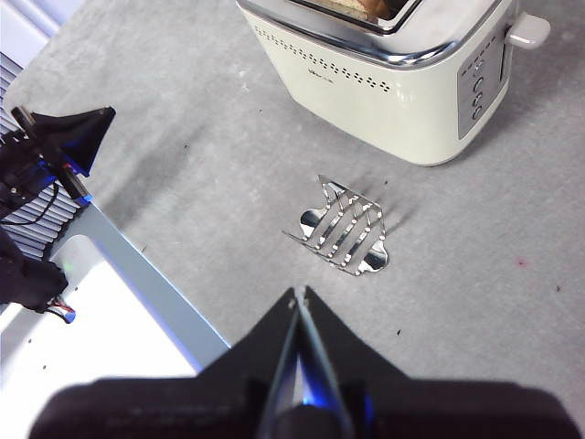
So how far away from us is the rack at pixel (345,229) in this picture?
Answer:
In camera coordinates, the rack at pixel (345,229) has a depth of 46.5 centimetres.
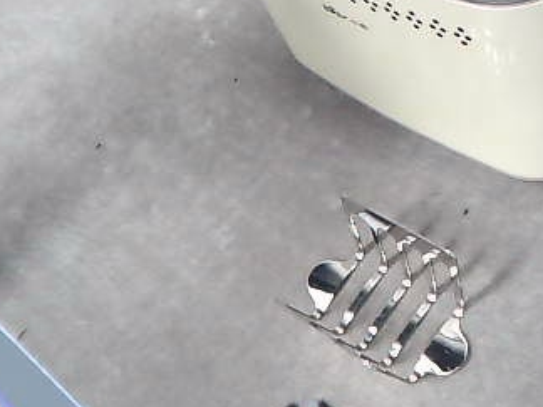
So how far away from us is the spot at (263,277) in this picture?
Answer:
In camera coordinates, the spot at (263,277) has a depth of 49.9 centimetres.
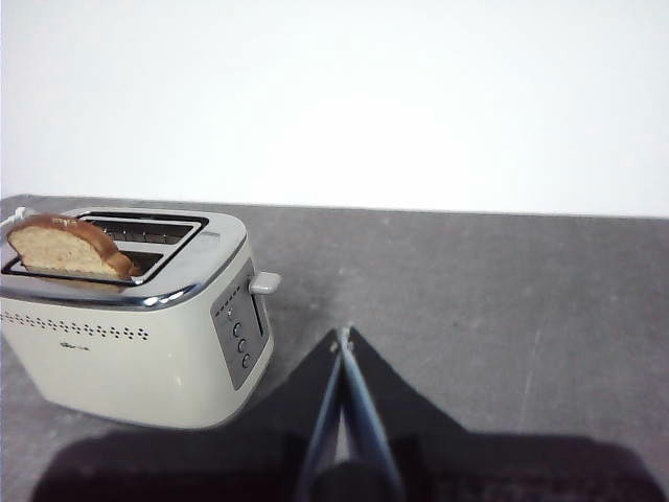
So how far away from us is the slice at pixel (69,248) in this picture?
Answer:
In camera coordinates, the slice at pixel (69,248) has a depth of 40.0 centimetres.
